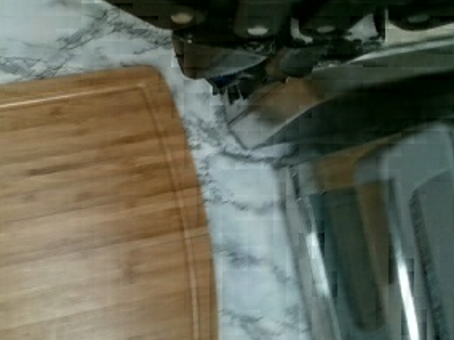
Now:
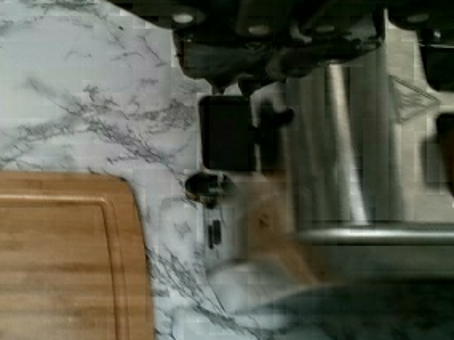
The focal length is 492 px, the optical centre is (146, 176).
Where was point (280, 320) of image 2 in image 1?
[286, 148]
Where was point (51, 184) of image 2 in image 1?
[98, 80]
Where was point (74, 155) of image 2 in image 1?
[107, 54]
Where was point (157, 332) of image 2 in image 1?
[197, 175]
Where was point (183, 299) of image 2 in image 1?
[212, 148]
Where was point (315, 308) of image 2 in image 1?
[311, 137]
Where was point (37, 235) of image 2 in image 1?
[97, 120]
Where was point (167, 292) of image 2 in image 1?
[200, 146]
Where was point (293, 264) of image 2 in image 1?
[297, 94]
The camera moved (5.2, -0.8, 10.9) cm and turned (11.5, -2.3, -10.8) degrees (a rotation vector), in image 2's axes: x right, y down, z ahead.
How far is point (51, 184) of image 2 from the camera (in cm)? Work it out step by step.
In image 1: (98, 80)
Lens distortion: small
Without the rotation = (98, 80) rotated by (-11.5, 2.3, 10.8) degrees = (128, 174)
Disparity in x = 128 − 51 = 77 px
Pixels from centre = 128 − 146 = -18 px
Depth = (focal length × move right − pixels from centre × move ahead) / disparity = (492 × 5.2 − (-18) × 10.9) / 77 = (2558.4 − (-196.2)) / 77 = 2754.6 / 77 = 35.8 cm
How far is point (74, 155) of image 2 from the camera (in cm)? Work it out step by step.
In image 1: (107, 54)
Lens distortion: small
Without the rotation = (107, 54) rotated by (-11.5, 2.3, 10.8) degrees = (141, 152)
Disparity in x = 141 − 74 = 67 px
Pixels from centre = 141 − 146 = -5 px
Depth = (focal length × move right − pixels from centre × move ahead) / disparity = (492 × 5.2 − (-5) × 10.9) / 67 = (2558.4 − (-54.5)) / 67 = 2612.9 / 67 = 39.0 cm
